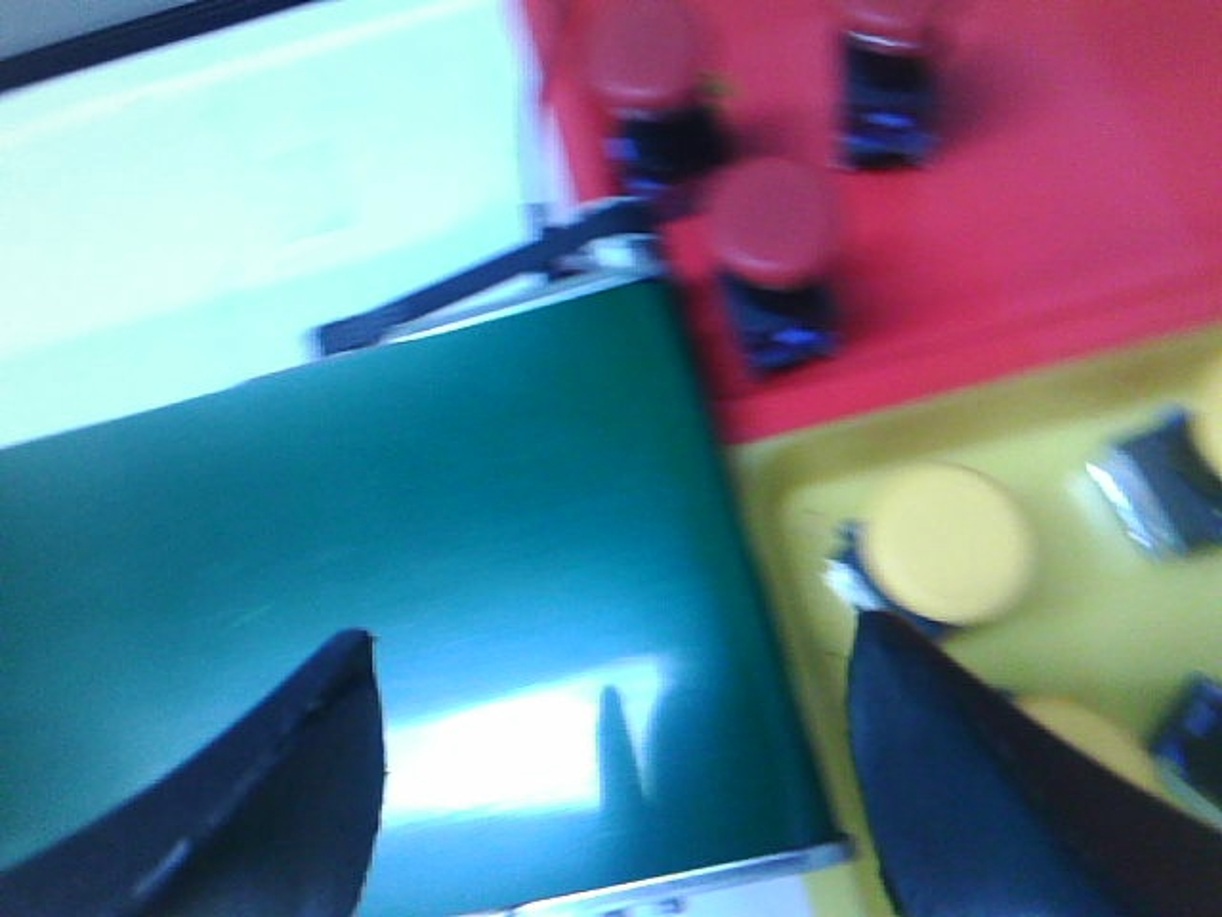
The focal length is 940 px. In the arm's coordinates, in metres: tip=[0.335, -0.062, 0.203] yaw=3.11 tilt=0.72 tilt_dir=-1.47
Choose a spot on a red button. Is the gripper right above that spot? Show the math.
Red button: pixel (774, 205)
Spot straight below the gripper: (686, 738)
Error right in the picture ~ 0.030 m
Error up in the picture ~ 0.137 m
Picture right, in the arm's axes = (cos(yaw), sin(yaw)) = (cos(3.11), sin(3.11)) = (-1.000, 0.032)
Picture up, in the arm's axes = (-sin(yaw), cos(yaw)) = (-0.032, -1.000)
Move = error right * picture right + error up * picture up = 0.030 * (-1.000, 0.032) + 0.137 * (-0.032, -1.000) = (-0.034, -0.136) m
Goal = tip + move = (0.335, -0.062) + (-0.034, -0.136) = (0.301, -0.198) m
Length of the move = sqrt((-0.034)**2 + (-0.136)**2) = 0.140 m
Lined up (within 0.02 m)? 0.140 >= 0.02, so no
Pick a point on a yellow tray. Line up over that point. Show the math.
Yellow tray: pixel (1110, 629)
Spot straight below the gripper: (686, 738)
Error right in the picture ~ 0.126 m
Error up in the picture ~ 0.033 m
Picture right, in the arm's axes = (cos(yaw), sin(yaw)) = (cos(3.11), sin(3.11)) = (-1.000, 0.032)
Picture up, in the arm's axes = (-sin(yaw), cos(yaw)) = (-0.032, -1.000)
Move = error right * picture right + error up * picture up = 0.126 * (-1.000, 0.032) + 0.033 * (-0.032, -1.000) = (-0.127, -0.029) m
Goal = tip + move = (0.335, -0.062) + (-0.127, -0.029) = (0.208, -0.091) m
Length of the move = sqrt((-0.127)**2 + (-0.029)**2) = 0.130 m
Lined up to begin with (within 0.02 m)? 0.130 >= 0.02, so no
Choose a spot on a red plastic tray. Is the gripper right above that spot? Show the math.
Red plastic tray: pixel (1054, 237)
Spot straight below the gripper: (686, 738)
Error right in the picture ~ 0.129 m
Error up in the picture ~ 0.164 m
Picture right, in the arm's axes = (cos(yaw), sin(yaw)) = (cos(3.11), sin(3.11)) = (-1.000, 0.032)
Picture up, in the arm's axes = (-sin(yaw), cos(yaw)) = (-0.032, -1.000)
Move = error right * picture right + error up * picture up = 0.129 * (-1.000, 0.032) + 0.164 * (-0.032, -1.000) = (-0.134, -0.160) m
Goal = tip + move = (0.335, -0.062) + (-0.134, -0.160) = (0.201, -0.222) m
Length of the move = sqrt((-0.134)**2 + (-0.160)**2) = 0.209 m
Lined up (within 0.02 m)? 0.209 >= 0.02, so no
